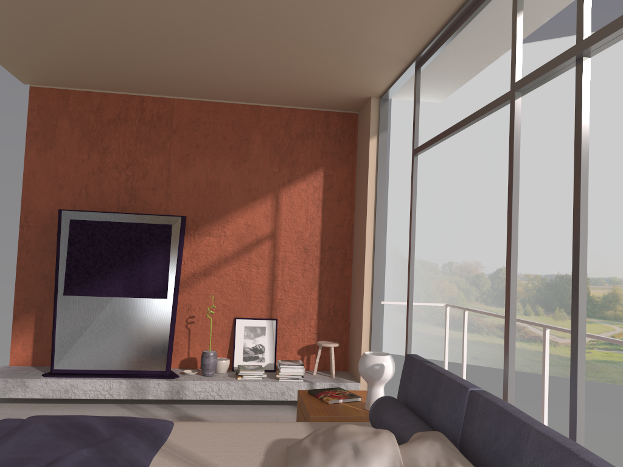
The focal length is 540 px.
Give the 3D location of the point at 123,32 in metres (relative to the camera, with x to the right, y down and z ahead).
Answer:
(-1.45, -1.56, 4.18)

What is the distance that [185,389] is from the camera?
16.8ft

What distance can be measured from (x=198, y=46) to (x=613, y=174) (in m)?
18.9

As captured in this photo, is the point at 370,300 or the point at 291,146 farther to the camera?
the point at 291,146

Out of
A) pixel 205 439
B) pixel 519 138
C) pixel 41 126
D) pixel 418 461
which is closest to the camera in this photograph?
pixel 418 461

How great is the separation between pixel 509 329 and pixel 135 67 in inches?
156

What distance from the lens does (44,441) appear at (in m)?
2.41

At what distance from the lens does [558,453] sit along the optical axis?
5.22ft

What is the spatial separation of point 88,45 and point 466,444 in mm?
4149

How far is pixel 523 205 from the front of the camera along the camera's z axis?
68.1ft

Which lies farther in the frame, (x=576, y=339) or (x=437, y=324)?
(x=437, y=324)

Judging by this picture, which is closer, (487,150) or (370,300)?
(370,300)

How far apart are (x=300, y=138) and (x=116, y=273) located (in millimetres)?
2395

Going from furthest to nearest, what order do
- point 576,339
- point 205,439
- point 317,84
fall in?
point 317,84 → point 205,439 → point 576,339

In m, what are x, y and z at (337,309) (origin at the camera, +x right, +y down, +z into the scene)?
(0.29, 0.84, 5.94)

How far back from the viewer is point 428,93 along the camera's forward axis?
17.5 feet

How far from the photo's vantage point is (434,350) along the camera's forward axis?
22.2m

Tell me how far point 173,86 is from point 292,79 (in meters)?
1.27

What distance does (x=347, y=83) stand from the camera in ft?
16.8

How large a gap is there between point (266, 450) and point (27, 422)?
3.95ft

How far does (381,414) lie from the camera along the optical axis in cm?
264

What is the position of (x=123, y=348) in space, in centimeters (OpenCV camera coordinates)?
(-180, 110, 515)

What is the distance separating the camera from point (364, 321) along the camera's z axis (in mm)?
5383
